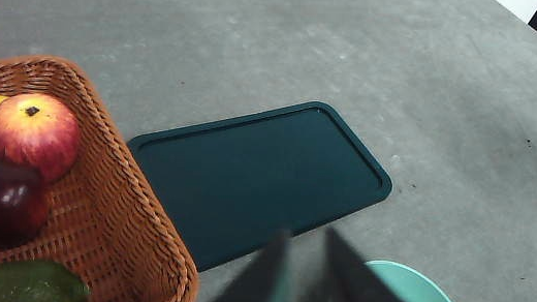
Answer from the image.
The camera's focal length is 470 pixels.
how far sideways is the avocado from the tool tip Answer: Left by 18.0 centimeters
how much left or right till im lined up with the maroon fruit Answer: Left by 21.5 centimeters
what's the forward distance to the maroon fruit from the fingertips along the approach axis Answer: 18.9 centimeters
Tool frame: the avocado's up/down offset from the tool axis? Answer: Down by 13.1 centimeters
